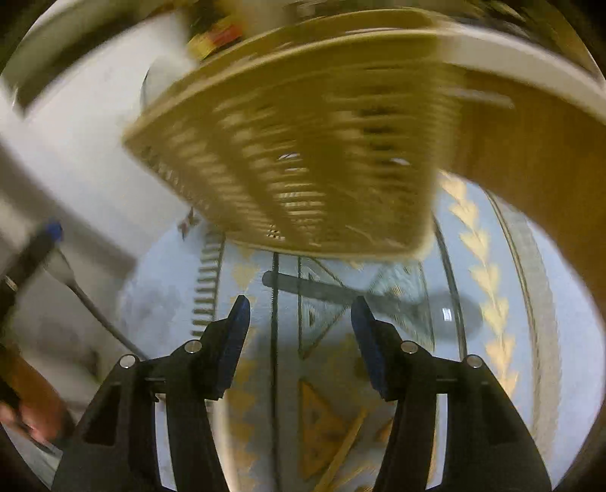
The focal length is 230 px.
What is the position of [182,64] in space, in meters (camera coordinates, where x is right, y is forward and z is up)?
(-0.390, 0.504, 0.594)

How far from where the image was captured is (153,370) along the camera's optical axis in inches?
2.58

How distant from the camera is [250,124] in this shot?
84 mm

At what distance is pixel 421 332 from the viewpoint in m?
0.135

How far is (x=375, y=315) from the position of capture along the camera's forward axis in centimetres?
15.2

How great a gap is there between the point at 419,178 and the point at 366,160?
0.027m

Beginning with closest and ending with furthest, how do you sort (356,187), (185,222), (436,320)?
(356,187) → (436,320) → (185,222)

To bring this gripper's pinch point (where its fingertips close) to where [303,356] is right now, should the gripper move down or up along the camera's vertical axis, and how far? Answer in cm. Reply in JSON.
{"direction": "down", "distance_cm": 4.2}

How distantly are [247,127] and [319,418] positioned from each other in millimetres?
177

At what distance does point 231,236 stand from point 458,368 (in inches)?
8.44

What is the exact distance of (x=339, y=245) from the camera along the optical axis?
0.173 metres

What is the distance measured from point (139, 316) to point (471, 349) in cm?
34.5

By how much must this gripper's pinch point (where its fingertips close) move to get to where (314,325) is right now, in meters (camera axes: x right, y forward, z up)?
(0.007, 0.035, -0.021)

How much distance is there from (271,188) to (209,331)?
8.1cm

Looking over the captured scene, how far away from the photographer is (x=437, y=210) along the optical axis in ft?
0.551

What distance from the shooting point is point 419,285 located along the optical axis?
5.90 inches

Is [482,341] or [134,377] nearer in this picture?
[134,377]

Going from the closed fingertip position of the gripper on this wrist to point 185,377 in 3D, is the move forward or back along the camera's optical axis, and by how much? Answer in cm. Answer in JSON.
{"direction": "back", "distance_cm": 6.8}

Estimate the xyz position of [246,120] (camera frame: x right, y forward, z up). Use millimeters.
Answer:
(-22, 82, 51)

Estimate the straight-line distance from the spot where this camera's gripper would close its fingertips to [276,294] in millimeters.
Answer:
62

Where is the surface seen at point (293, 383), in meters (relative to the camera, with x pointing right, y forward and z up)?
(-0.007, 0.148, -0.099)

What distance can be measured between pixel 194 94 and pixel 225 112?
16 mm

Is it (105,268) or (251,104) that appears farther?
(105,268)

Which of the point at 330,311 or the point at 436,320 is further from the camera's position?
the point at 330,311

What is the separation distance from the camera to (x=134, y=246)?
501mm

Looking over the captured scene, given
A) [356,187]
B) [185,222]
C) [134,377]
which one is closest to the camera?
[134,377]

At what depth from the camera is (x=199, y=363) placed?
0.072m
